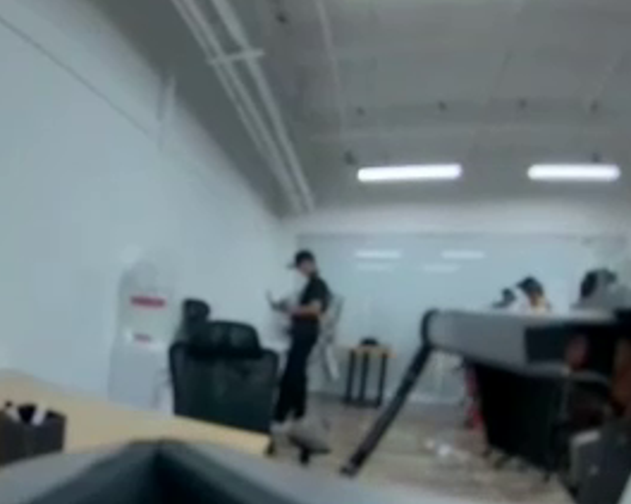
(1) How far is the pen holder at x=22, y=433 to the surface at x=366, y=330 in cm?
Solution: 521
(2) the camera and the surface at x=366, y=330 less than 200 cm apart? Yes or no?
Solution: no
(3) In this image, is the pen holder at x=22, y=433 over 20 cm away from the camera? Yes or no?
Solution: yes
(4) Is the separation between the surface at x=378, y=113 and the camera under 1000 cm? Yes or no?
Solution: yes
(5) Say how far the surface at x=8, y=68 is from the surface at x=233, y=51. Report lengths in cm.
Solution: 157
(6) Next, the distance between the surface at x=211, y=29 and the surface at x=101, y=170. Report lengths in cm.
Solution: 113
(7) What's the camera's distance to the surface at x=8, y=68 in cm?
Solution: 92
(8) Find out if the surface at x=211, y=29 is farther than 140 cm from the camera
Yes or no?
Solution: yes
